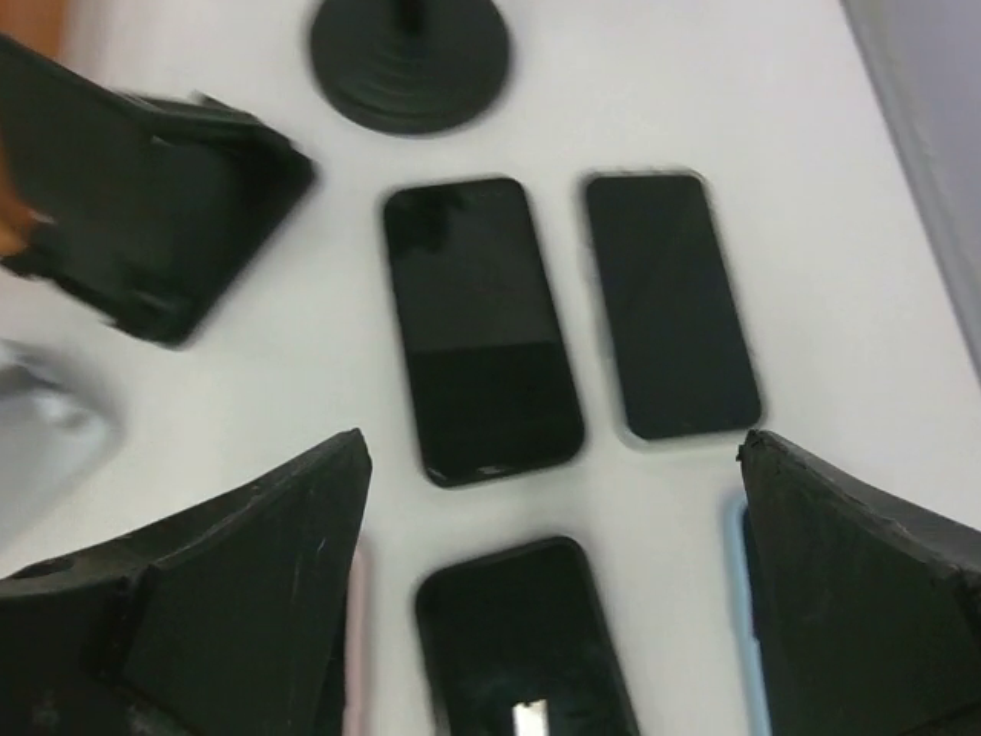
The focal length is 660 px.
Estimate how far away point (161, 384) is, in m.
0.285
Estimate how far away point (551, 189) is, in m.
0.350
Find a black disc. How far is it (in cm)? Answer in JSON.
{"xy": [408, 54], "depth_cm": 34.7}
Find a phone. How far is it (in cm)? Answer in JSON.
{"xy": [494, 394], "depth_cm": 29.7}
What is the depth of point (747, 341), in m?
0.327
